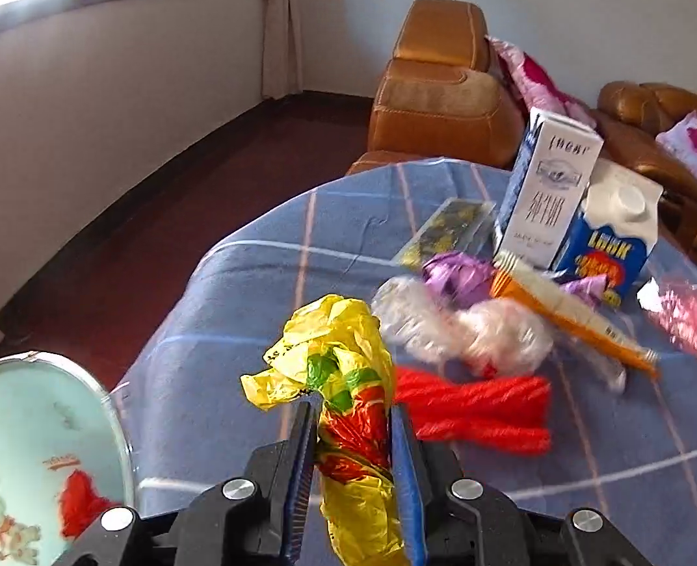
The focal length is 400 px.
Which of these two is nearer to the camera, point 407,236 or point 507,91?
point 407,236

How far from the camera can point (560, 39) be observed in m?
1.86

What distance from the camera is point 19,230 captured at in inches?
35.59

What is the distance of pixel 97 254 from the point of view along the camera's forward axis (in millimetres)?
1271

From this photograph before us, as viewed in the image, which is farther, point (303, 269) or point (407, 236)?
point (407, 236)

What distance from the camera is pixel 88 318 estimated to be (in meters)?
1.05

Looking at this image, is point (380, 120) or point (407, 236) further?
point (380, 120)

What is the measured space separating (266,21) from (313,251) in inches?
89.39

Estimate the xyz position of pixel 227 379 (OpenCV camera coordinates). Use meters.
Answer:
(-0.067, 0.053, 0.212)

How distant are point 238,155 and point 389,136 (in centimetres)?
115.4

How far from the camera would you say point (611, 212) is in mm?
267

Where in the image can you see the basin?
(12, 505)

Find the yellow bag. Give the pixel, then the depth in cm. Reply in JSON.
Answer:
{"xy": [350, 408], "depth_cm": 11.6}

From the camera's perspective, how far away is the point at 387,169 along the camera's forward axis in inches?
16.61

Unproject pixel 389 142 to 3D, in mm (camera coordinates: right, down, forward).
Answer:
(111, -388, 1057)

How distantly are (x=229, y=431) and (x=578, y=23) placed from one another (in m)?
2.70

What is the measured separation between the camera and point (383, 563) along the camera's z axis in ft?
0.30

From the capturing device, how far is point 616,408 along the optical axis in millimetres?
221

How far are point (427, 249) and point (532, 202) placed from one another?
0.10m
